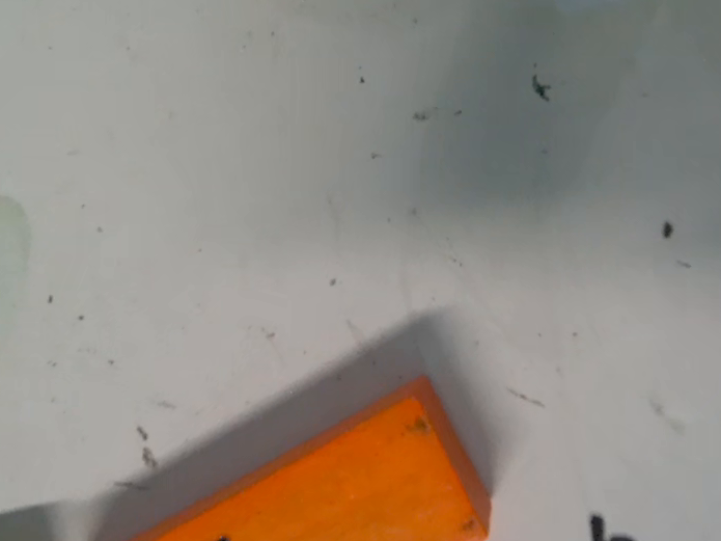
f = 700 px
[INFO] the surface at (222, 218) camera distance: 6.2 inches.
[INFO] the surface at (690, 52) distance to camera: 5.1 inches.
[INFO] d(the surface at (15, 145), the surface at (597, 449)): 5.7 inches.
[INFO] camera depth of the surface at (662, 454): 5.5 inches.
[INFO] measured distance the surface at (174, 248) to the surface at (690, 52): 4.5 inches.
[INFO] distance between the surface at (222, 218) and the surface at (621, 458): 3.7 inches.
